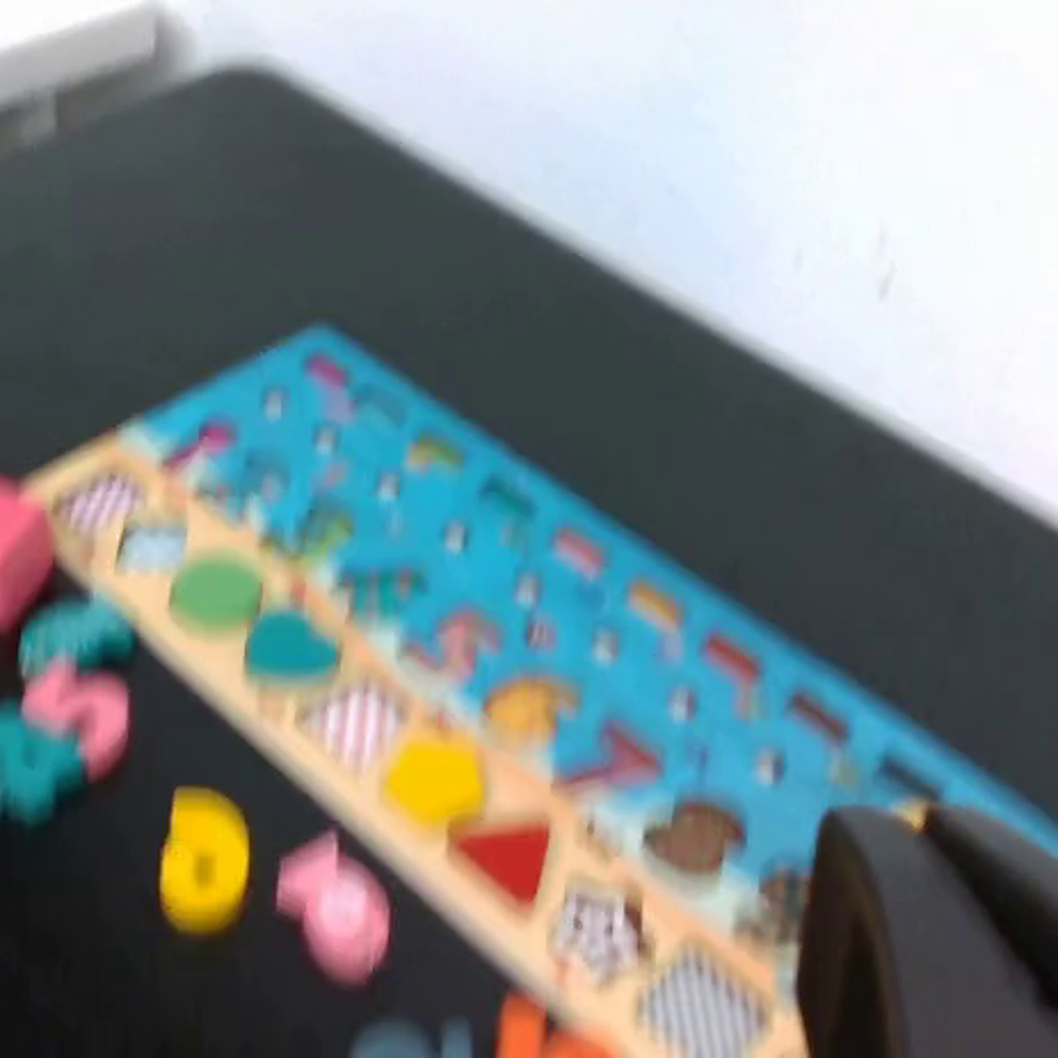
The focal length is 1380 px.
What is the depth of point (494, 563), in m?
0.56
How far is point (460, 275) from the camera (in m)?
0.69
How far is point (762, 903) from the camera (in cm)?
46.9
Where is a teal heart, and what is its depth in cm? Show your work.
Pixel: (289, 647)
Edge pixels: (247, 646), (337, 646)
Apparent size = 337 - 247 = 90 px
Physical size ≈ 3.4 cm
Distance from the camera = focal length * physical size / apparent size = 1380 * 3.4 / 90 = 52.1 cm
